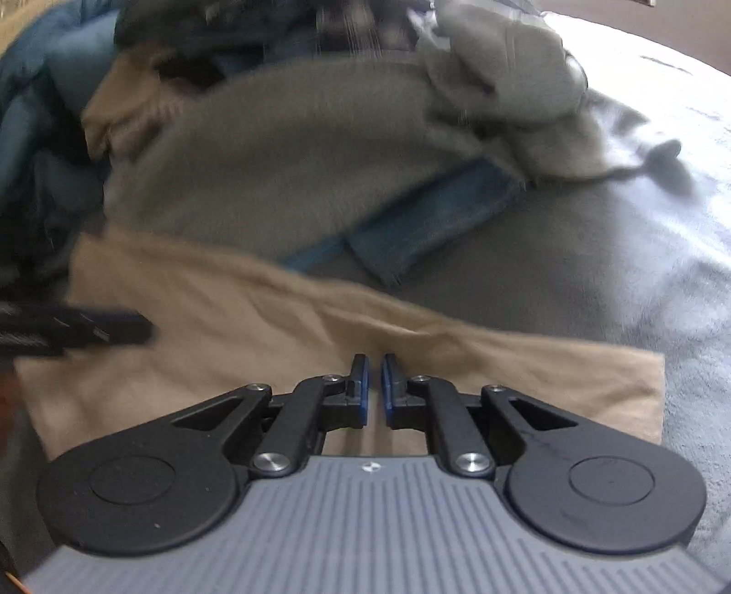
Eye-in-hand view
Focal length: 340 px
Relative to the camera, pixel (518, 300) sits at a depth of 19.4 centimeters.
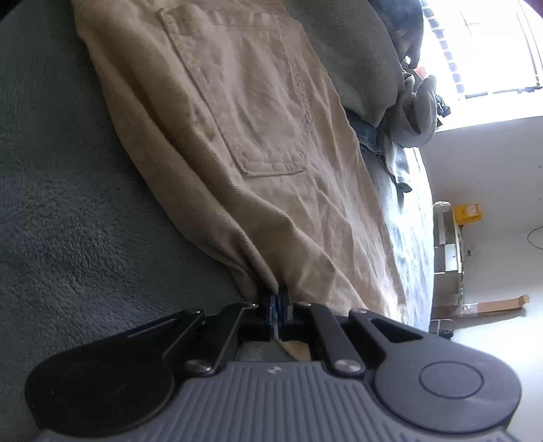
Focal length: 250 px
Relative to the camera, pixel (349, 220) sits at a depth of 23.6 centimeters.
